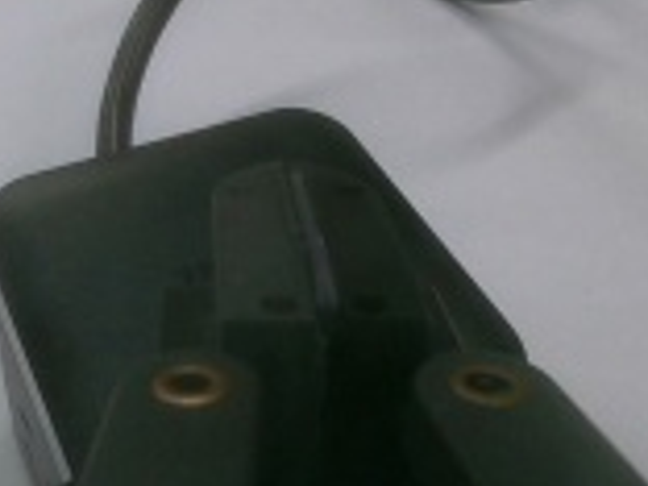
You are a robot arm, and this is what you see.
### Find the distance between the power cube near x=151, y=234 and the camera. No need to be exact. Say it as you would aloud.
twelve centimetres

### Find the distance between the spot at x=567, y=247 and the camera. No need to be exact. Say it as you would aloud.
twenty-one centimetres

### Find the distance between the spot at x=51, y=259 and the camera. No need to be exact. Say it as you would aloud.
twelve centimetres

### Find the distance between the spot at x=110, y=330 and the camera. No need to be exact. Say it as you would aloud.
nine centimetres

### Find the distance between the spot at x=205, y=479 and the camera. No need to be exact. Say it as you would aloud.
six centimetres

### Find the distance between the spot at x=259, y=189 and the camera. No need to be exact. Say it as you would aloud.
ten centimetres

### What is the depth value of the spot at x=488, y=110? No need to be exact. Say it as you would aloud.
twenty-four centimetres

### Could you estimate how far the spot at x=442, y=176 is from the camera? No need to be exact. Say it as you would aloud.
twenty-two centimetres

